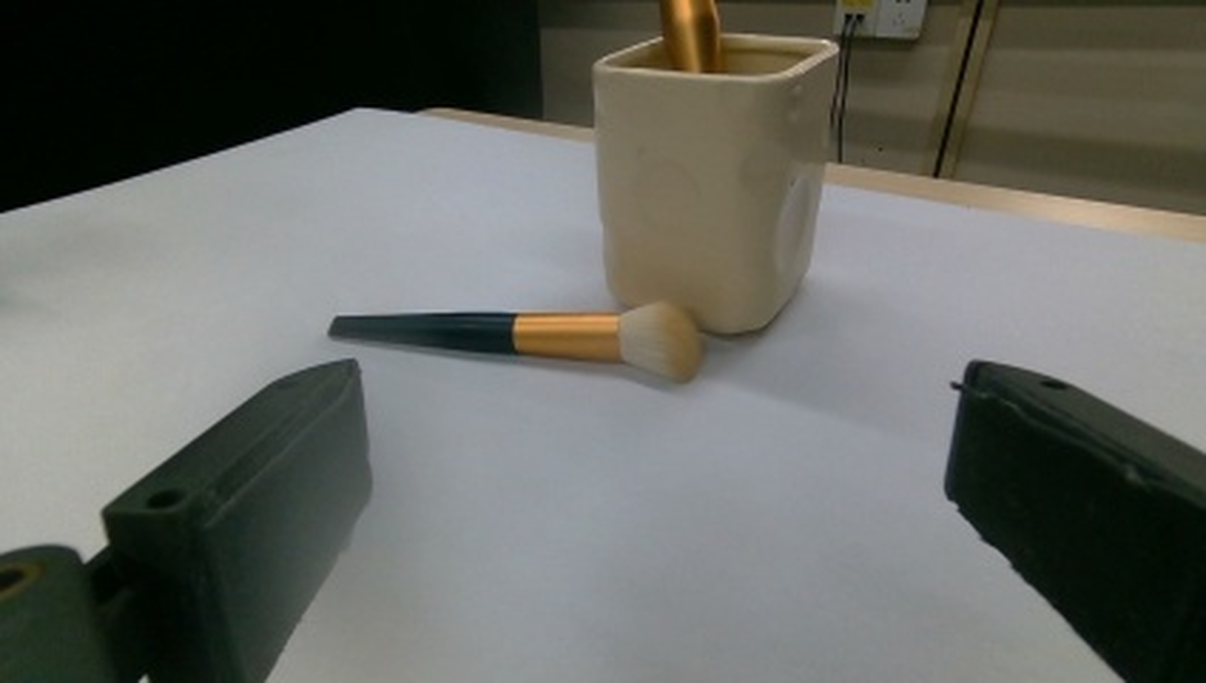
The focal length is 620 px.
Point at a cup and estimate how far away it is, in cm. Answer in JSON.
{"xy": [709, 138], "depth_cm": 22.0}
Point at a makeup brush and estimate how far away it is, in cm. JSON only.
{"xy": [647, 337], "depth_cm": 24.3}
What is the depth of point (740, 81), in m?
0.205
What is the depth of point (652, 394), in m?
0.243
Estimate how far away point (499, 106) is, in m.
1.390
